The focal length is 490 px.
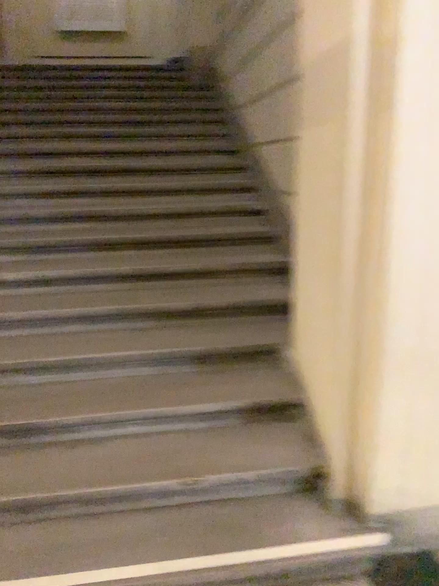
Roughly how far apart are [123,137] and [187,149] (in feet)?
1.99

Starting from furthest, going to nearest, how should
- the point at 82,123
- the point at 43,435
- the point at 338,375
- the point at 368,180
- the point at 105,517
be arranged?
the point at 82,123
the point at 43,435
the point at 105,517
the point at 338,375
the point at 368,180

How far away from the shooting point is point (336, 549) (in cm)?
171

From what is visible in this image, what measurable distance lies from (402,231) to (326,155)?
1.19 ft

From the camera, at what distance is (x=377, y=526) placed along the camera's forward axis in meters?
1.82

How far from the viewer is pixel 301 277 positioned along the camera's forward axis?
6.59 feet

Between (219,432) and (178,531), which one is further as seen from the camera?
(219,432)

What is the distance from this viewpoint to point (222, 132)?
4.37 meters

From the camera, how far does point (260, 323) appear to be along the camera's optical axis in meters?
2.53

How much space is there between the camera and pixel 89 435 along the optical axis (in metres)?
2.12

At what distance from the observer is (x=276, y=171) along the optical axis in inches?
119

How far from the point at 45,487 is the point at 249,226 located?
6.57 ft

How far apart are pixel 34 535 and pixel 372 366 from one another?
53.0 inches

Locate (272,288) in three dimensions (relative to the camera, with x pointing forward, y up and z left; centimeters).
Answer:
(276, 2, -29)

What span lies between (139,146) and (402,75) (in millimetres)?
3054

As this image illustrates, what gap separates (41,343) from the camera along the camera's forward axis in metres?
2.46

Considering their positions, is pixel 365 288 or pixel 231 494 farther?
pixel 231 494

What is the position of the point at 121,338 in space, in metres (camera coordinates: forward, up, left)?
(2.47, -0.24, 0.50)

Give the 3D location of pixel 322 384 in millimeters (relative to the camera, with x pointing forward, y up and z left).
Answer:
(1838, -350, -383)

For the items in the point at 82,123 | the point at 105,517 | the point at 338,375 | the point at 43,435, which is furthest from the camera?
the point at 82,123

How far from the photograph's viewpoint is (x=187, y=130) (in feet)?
14.5

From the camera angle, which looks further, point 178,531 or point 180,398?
point 180,398

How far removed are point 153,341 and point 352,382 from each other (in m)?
1.09
